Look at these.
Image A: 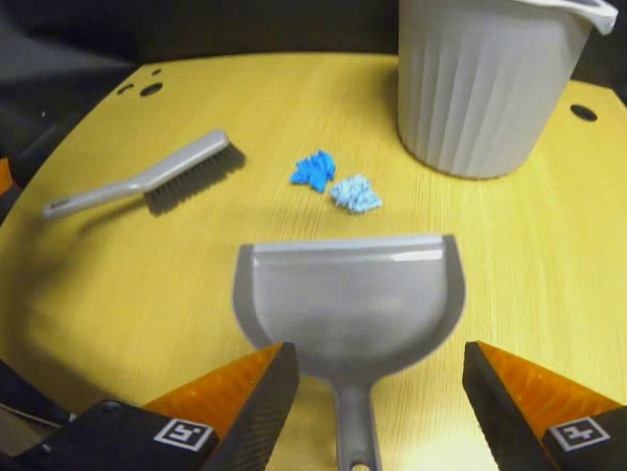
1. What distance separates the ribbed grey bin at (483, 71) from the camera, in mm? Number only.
243
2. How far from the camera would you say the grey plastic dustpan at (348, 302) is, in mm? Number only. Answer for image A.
297
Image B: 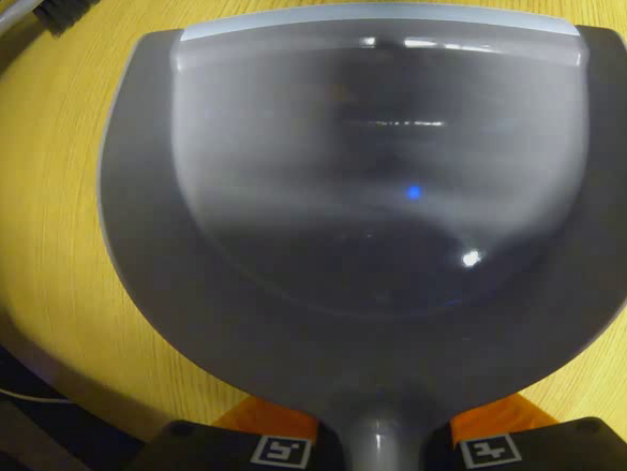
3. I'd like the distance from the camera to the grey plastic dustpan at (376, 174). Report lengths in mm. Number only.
126
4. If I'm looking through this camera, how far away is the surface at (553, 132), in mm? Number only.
108
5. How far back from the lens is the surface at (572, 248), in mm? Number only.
104
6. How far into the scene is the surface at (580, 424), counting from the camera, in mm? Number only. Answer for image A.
57
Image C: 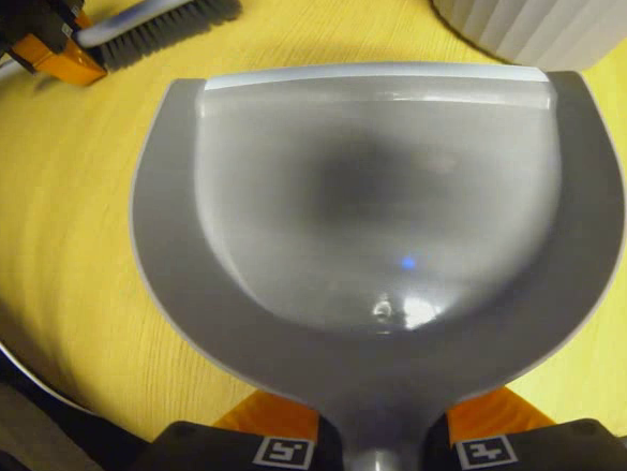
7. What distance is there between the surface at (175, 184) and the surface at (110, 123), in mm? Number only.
167
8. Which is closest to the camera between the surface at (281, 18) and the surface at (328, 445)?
surface at (328, 445)
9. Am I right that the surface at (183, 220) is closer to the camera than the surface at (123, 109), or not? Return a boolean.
True
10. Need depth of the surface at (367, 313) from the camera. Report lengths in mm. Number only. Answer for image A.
288
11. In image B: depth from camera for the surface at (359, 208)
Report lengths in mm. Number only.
129
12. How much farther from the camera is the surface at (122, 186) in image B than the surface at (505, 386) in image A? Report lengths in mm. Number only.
22
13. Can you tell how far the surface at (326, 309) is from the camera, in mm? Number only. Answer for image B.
138
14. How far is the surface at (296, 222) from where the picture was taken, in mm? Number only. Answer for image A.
363
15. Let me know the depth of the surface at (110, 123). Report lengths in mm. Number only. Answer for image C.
241
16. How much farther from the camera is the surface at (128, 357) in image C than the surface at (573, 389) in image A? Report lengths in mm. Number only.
137
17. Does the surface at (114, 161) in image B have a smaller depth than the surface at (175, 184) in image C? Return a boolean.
True
